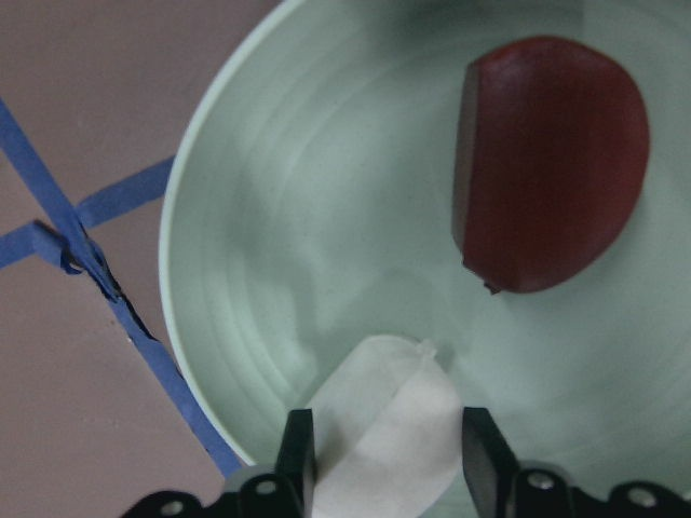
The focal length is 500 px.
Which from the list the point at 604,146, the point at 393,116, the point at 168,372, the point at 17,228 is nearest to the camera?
the point at 604,146

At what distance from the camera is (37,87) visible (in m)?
0.150

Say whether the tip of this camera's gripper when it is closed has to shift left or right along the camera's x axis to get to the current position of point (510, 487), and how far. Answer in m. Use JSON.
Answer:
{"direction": "right", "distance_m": 0.025}

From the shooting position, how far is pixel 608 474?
181mm

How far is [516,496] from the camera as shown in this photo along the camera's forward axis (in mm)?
108

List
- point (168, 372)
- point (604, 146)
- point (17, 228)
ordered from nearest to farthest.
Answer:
point (604, 146) → point (17, 228) → point (168, 372)

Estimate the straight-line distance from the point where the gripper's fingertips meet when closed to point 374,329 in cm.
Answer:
3.6

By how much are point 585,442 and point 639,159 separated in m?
0.115

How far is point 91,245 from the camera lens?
170mm

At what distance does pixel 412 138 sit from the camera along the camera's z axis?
0.483 feet

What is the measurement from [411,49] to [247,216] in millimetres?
67

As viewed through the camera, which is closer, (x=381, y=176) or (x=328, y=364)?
(x=381, y=176)

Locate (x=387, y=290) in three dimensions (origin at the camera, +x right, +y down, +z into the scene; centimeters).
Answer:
(1.3, 1.0, 16.7)

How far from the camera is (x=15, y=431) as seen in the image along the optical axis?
20.3 cm

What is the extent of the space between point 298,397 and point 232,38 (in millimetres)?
118

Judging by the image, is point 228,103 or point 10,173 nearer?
point 228,103

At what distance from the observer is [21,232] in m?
0.169

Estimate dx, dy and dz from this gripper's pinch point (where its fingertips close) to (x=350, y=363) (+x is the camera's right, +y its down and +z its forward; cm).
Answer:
(-1.2, -2.4, 0.4)

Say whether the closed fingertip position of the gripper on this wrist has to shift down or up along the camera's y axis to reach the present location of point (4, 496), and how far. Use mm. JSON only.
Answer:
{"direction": "down", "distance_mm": 46}

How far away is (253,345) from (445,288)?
6.7 cm

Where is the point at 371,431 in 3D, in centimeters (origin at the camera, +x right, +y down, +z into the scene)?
(0.7, 4.8, 14.1)

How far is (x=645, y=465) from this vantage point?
176 mm

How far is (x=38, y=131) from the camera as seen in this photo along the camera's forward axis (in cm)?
15.5

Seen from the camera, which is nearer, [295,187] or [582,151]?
[582,151]

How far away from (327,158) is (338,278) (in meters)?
0.040

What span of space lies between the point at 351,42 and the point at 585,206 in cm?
7.2

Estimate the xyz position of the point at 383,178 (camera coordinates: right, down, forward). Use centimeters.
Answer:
(1.1, -2.5, 15.2)
